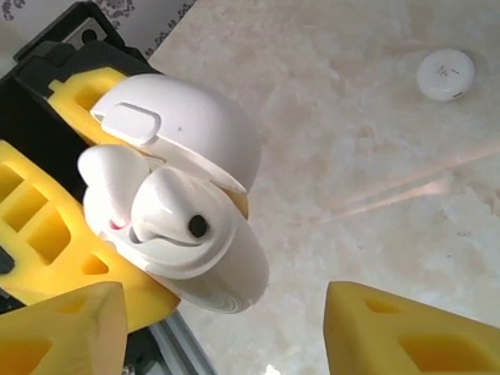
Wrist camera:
If a curtain were drawn across the photo starting from the left edge, would the small round white disc-like case at pixel 445,76 be hidden before the centre is?
Answer: no
Is the strip of image to the left of the small round white disc-like case at pixel 445,76 narrower than the strip to its right?
Answer: no
